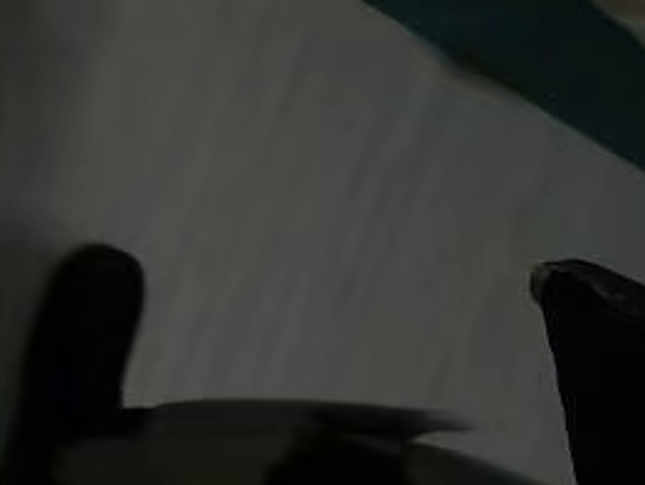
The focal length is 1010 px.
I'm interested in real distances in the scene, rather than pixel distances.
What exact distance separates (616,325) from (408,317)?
2.245ft

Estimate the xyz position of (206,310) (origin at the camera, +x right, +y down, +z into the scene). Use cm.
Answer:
(-8.0, 4.6, 68.8)

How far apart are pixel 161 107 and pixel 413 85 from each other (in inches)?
8.52

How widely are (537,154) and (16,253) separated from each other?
44.0 centimetres

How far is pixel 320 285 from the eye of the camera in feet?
2.421

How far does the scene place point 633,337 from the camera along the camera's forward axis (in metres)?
0.090

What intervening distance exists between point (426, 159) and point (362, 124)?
6.7cm

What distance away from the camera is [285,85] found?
705 millimetres

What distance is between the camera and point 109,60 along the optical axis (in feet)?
2.068

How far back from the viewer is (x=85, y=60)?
0.624 metres

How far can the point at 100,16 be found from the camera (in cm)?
62.2

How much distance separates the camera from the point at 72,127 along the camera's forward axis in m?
0.630

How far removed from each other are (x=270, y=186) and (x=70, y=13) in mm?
182

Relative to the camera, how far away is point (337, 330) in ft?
2.456

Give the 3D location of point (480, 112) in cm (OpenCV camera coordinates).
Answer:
(12.2, -10.3, 81.6)

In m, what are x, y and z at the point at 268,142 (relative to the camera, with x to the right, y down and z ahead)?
(-0.039, -0.070, 0.699)

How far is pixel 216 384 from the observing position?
0.699 m

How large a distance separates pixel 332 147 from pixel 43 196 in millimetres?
211
